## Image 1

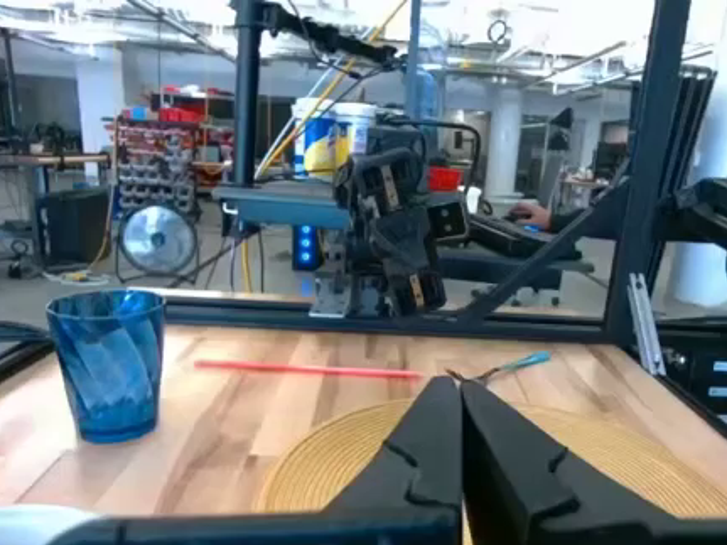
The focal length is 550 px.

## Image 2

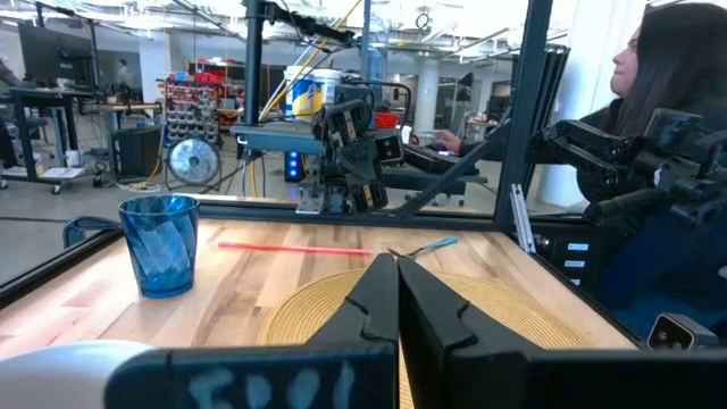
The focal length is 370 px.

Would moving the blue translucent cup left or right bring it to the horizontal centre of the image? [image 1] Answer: right
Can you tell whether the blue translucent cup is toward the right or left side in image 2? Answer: left
